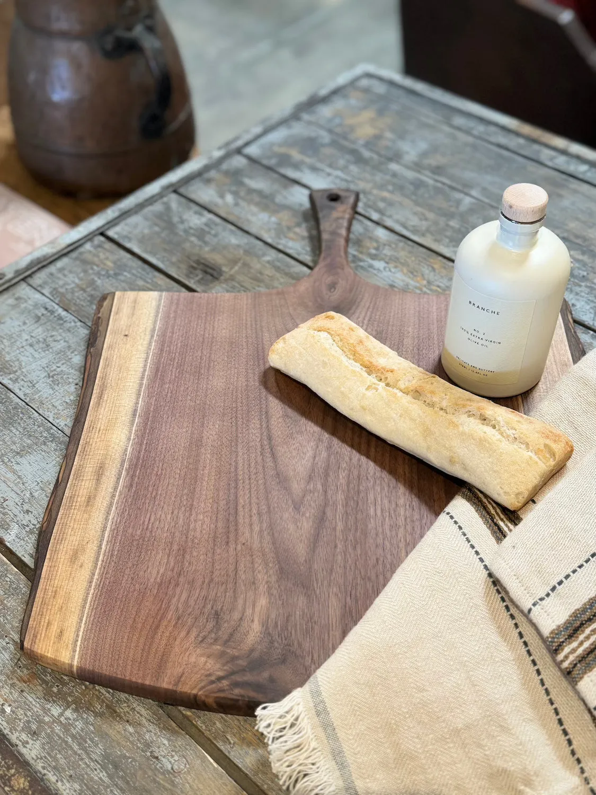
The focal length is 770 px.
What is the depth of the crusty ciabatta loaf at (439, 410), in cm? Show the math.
Opposite edges: (284, 334), (549, 479)
True size ≈ 26.4 cm
Size in the image = sqrt((549 - 284)^2 + (479 - 334)^2) = 302 px
Depth = focal length * true size / size in the image = 770 * 26.4 / 302 = 67.3 cm
